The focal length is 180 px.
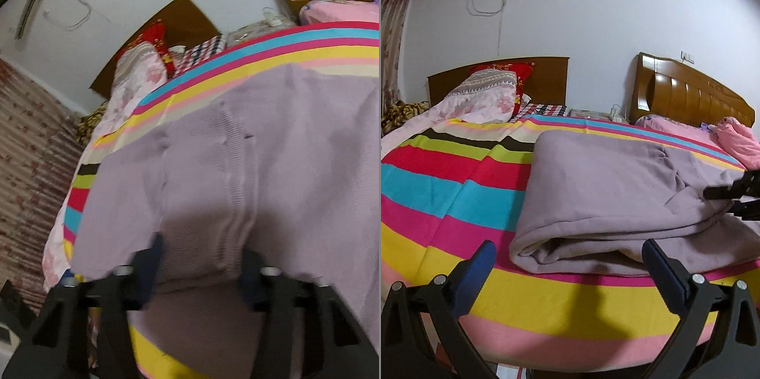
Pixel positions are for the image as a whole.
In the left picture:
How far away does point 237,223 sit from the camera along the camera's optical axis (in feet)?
0.34

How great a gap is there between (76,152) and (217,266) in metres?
2.32

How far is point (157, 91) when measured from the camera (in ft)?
1.40

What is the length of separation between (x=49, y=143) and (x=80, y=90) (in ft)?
2.47

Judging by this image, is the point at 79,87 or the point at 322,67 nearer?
the point at 322,67

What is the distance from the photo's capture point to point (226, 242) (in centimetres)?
10.2

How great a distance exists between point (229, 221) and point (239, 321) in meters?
0.07

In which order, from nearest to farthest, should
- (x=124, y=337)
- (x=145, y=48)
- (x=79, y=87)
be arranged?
(x=124, y=337)
(x=145, y=48)
(x=79, y=87)

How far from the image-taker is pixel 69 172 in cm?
177.6

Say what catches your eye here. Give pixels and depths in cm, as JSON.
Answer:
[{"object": "ribbed waistband", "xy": [235, 187], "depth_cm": 11.2}]

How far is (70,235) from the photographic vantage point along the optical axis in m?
0.42

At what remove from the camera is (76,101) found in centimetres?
186.8

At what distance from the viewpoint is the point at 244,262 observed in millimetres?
82

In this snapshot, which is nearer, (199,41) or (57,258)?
(57,258)

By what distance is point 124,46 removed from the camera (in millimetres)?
1130

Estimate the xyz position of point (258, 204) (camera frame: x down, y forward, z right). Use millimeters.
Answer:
(10, 111, 44)

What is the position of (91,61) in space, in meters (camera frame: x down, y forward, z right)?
(-1.330, 1.321, -1.027)

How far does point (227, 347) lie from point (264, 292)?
0.07 m
